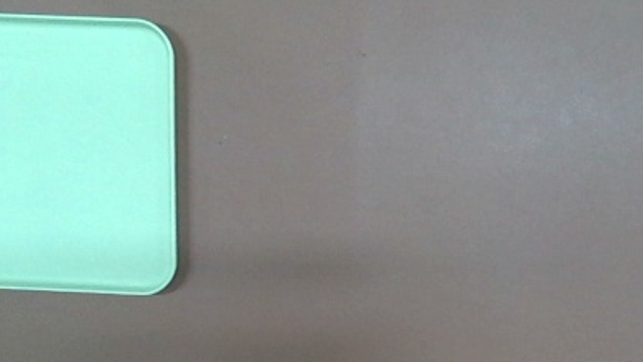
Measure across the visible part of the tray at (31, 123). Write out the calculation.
True span: about 26.6 cm
Opposite edges: (30, 17), (30, 289)
Span in pixels = 289 - 17 = 272 px
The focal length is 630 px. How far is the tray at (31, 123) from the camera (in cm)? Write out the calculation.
Distance = focal length * true span / span in pixels = 630 * 26.6 / 272 = 61.6 cm
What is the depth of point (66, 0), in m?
0.597
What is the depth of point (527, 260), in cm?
62.5
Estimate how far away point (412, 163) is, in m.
0.614
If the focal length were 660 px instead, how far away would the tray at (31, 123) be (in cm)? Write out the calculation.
Distance = focal length * true span / span in pixels = 660 * 26.6 / 272 = 64.5 cm
